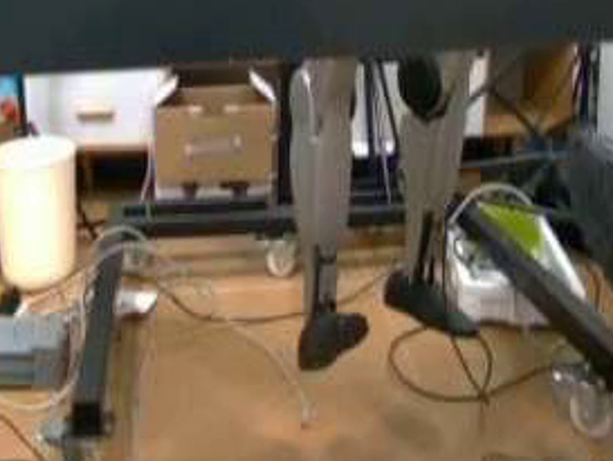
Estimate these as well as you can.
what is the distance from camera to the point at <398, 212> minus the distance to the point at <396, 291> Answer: 62 cm
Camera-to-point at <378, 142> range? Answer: 232 cm
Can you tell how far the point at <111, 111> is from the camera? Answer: 227 cm
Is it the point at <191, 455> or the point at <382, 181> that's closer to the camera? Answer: The point at <191, 455>
